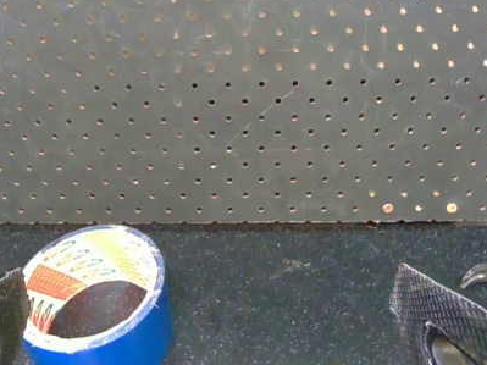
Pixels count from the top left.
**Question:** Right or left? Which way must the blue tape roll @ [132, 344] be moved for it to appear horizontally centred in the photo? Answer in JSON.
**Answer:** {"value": "right"}

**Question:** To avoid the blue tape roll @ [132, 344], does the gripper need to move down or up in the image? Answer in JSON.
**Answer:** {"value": "up"}

